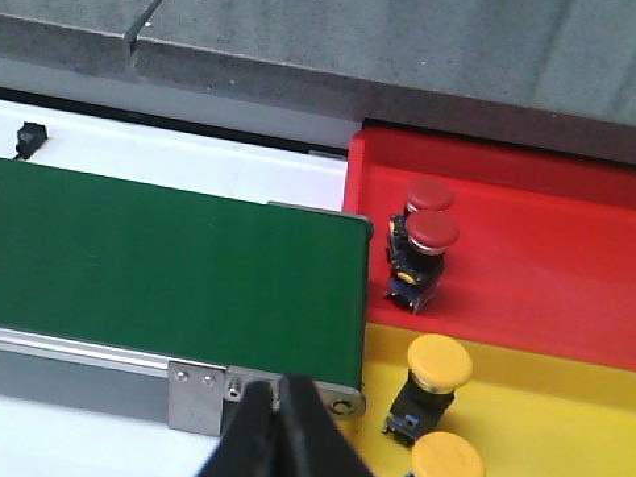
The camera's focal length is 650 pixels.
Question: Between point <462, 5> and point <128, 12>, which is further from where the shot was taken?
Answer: Point <462, 5>

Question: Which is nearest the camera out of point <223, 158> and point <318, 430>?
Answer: Point <318, 430>

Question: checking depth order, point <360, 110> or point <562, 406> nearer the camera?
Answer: Point <562, 406>

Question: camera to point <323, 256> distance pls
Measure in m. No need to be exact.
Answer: 0.44 m

